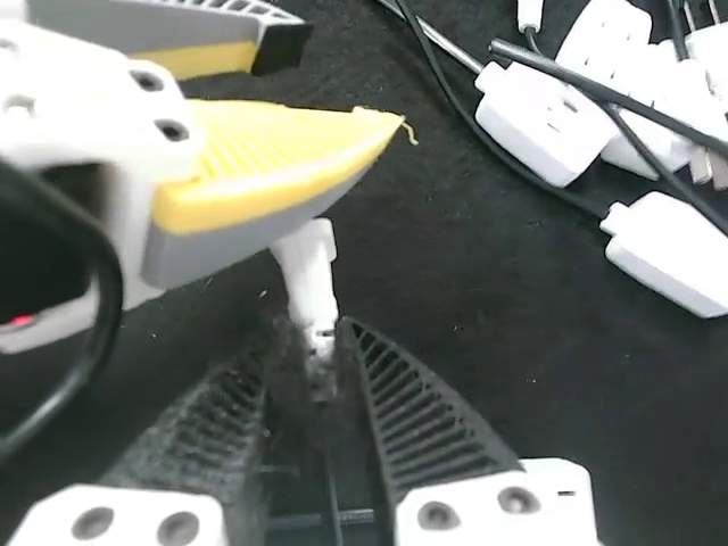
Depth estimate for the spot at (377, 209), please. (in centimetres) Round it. About 21 cm.
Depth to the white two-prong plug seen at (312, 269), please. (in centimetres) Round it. About 13 cm.
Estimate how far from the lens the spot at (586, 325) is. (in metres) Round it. About 0.20 m.
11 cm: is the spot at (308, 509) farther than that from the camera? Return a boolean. True
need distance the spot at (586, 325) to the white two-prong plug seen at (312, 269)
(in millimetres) About 131 mm.
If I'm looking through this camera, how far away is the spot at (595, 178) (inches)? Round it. About 9 in.
